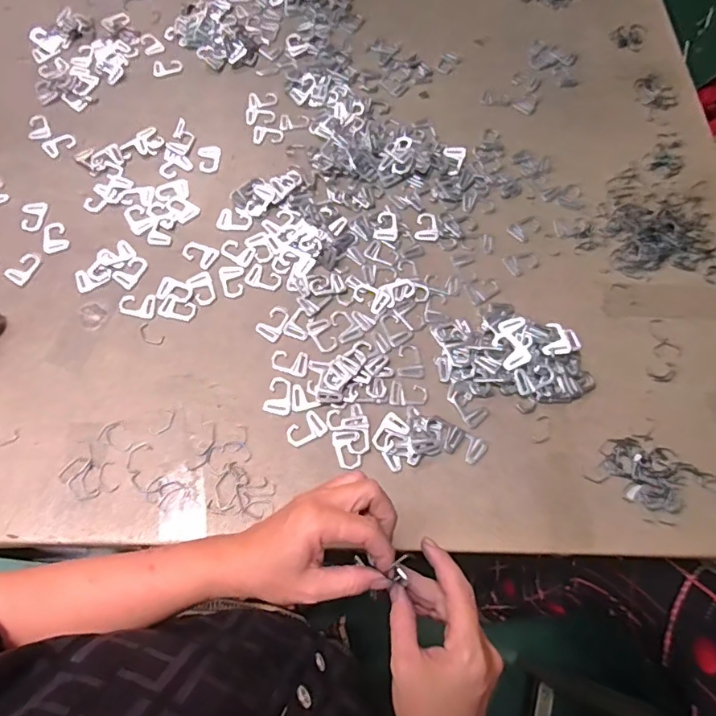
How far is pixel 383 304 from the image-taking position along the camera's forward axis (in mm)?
631

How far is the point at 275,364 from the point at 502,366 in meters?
0.26

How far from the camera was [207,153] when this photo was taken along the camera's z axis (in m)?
0.72

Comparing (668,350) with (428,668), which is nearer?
(428,668)

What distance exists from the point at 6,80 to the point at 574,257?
84.8cm

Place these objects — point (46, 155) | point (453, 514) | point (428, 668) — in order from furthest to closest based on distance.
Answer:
1. point (46, 155)
2. point (453, 514)
3. point (428, 668)

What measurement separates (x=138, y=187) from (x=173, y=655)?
59.5 cm

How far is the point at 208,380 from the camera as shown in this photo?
0.57 m

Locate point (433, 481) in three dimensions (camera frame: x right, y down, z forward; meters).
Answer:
(0.077, 0.131, 0.544)

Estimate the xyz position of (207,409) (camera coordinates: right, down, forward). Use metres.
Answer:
(-0.167, 0.058, 0.555)

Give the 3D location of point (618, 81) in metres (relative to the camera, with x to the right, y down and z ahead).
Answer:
(0.399, -0.425, 0.843)

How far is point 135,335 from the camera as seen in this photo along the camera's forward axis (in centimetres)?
59.0

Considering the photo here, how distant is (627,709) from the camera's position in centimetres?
102.1

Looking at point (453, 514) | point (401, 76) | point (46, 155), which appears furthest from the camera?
point (401, 76)

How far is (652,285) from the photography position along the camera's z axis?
26.45 inches

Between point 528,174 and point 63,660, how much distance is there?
74.7 cm

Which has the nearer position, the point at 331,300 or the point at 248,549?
the point at 248,549

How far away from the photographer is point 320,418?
564 millimetres

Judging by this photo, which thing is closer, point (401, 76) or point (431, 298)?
point (431, 298)

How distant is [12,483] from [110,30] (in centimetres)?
72.4

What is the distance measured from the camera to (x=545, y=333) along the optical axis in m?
0.61

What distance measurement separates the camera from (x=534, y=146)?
0.77 metres

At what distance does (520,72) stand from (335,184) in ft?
1.24
